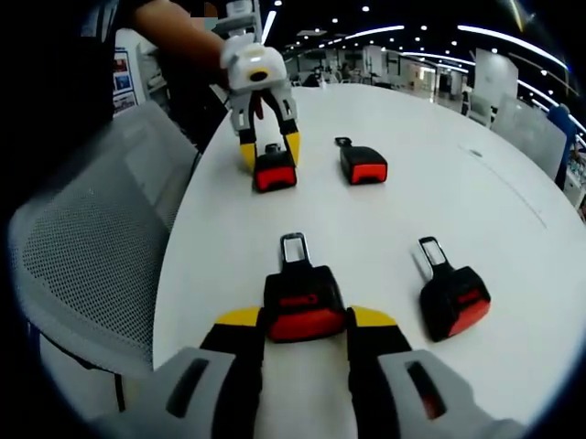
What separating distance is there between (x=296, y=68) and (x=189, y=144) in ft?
19.51

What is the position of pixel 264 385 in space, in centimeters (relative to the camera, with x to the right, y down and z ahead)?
(-2.3, 10.6, 9.2)

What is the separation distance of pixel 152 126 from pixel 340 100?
2.269ft

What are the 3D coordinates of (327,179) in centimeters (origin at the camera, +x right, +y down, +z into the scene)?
(3.6, -5.7, 24.3)

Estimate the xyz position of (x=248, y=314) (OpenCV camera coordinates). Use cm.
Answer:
(-2.8, 5.0, 9.5)

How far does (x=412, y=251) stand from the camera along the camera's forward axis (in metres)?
0.15

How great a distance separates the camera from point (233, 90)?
0.666 feet

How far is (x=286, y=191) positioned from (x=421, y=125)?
18.67 inches

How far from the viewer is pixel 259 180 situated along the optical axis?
226mm

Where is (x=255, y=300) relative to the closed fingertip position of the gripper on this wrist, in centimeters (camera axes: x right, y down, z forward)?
(-3.9, -0.2, 1.3)

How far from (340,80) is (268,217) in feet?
17.20

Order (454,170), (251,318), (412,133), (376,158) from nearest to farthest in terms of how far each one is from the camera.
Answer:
(251,318) → (376,158) → (454,170) → (412,133)

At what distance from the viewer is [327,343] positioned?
111 millimetres

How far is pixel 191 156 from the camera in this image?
35.3 cm

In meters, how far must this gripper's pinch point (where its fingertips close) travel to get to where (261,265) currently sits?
0.06

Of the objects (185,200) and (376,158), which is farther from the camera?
(185,200)

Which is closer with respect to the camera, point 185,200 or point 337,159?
point 185,200

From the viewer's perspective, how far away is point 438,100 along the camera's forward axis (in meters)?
3.45

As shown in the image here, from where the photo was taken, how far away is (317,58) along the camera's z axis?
4.11m

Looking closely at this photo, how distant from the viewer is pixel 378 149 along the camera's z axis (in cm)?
30.1

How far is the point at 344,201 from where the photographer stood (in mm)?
210

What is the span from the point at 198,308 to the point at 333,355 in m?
0.11

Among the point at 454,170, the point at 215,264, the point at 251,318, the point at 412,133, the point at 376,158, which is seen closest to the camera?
the point at 251,318

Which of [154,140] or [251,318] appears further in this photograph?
[154,140]

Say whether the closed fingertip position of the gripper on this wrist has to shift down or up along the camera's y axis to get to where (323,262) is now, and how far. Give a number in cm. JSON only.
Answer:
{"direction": "up", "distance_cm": 3.0}

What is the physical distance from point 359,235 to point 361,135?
0.27 meters

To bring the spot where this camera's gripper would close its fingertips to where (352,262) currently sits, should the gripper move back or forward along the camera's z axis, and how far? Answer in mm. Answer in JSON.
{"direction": "forward", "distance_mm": 29}
